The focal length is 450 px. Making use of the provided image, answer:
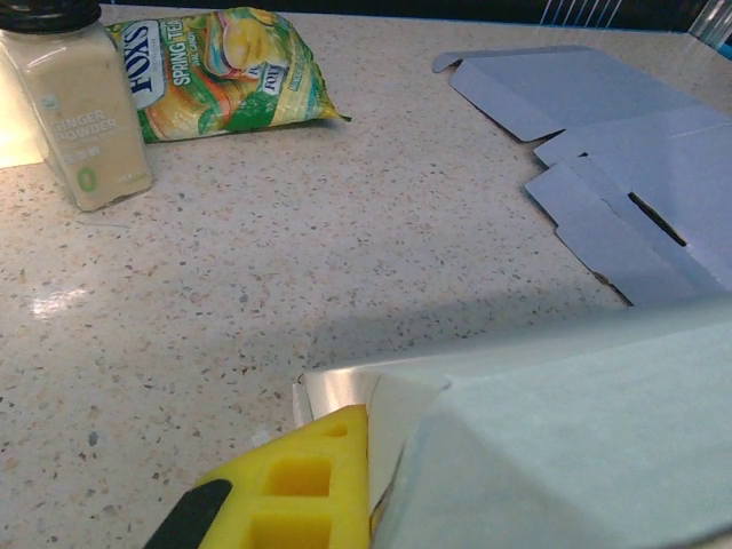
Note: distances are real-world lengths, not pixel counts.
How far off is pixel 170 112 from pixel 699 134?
0.421m

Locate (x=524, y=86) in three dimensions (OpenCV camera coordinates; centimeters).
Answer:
(13.8, -16.4, 38.6)

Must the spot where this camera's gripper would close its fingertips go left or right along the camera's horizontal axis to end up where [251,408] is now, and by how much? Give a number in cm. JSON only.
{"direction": "left", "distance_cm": 5.0}

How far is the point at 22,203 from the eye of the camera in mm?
238

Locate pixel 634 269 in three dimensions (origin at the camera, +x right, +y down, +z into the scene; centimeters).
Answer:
(16.1, -0.3, 26.5)

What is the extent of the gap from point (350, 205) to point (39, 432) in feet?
0.622

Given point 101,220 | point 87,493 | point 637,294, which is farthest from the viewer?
point 637,294

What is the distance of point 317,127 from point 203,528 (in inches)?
12.05

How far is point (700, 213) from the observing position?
0.305 meters

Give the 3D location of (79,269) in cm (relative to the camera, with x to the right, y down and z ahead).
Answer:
(-14.1, -0.2, 21.8)

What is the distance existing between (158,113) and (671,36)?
2.198ft

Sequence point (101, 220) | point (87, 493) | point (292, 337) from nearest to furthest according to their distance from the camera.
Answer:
point (87, 493) → point (292, 337) → point (101, 220)

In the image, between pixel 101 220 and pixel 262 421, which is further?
pixel 101 220

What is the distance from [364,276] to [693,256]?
210 millimetres

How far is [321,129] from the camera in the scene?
0.326m

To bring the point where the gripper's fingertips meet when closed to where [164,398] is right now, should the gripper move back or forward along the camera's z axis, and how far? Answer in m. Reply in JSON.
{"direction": "forward", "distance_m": 0.091}

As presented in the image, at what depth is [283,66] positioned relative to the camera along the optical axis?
30.2cm

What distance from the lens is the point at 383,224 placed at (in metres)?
0.272

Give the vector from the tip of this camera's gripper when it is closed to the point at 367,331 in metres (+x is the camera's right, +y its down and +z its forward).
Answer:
(0.000, -0.006, 0.128)

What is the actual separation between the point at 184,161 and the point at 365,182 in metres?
0.115

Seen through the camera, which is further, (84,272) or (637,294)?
(637,294)

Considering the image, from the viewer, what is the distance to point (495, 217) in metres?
0.293

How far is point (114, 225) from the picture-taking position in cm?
23.8

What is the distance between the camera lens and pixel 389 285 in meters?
0.242

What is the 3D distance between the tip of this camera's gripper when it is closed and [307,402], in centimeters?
10.6

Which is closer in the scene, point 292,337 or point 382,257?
point 292,337

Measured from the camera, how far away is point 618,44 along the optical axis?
54.4 cm
